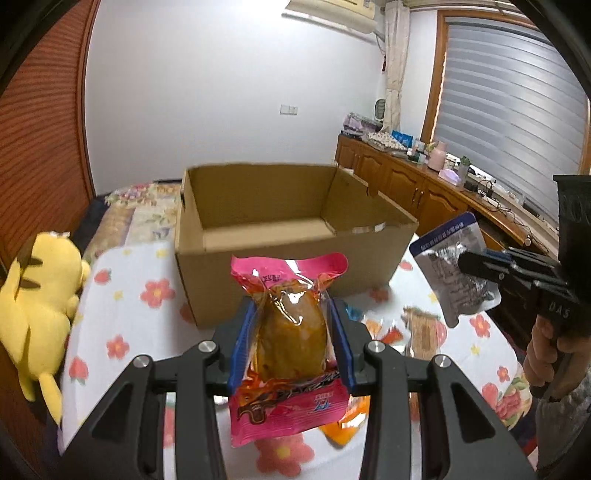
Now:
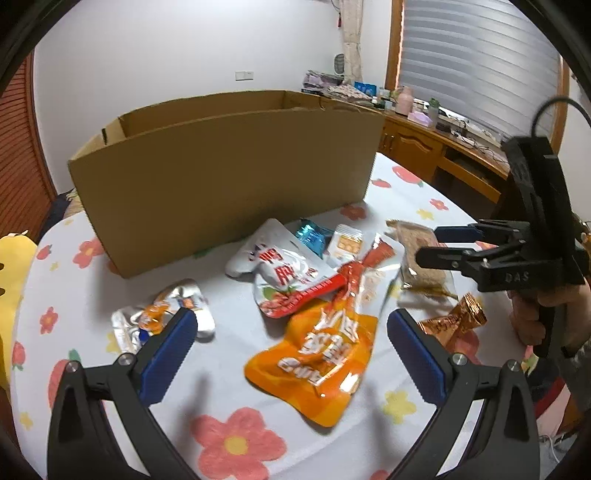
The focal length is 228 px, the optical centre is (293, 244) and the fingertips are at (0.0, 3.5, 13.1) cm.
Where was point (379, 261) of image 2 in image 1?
[392, 342]
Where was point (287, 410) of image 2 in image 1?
[318, 433]
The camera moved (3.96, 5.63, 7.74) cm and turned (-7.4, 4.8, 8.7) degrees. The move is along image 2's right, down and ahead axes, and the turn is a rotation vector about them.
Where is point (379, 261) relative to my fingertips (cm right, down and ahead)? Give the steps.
Same point in image 1: (392, 342)
Lens distortion: too large to triangulate
Estimated depth ≈ 18.7 cm
Right of the camera ≈ 7.5 cm
Down from the camera ≈ 1.5 cm
Offset = (right, down, depth) - fingertips = (7.5, 1.5, 18.7) - (0.0, 3.5, 13.1) = (7.5, -2.0, 5.6) cm
Between the fingers? no
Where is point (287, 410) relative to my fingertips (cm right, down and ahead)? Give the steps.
Same point in image 1: (318, 433)
Lens distortion: too large to triangulate
Estimated depth ≈ 11.1 cm
Right of the camera ≈ -0.4 cm
Down from the camera ≈ 10.1 cm
Offset = (right, down, depth) - fingertips = (-0.4, 10.1, 11.1) - (0.0, 3.5, 13.1) = (-0.4, 6.6, -2.0) cm
Between the fingers? no
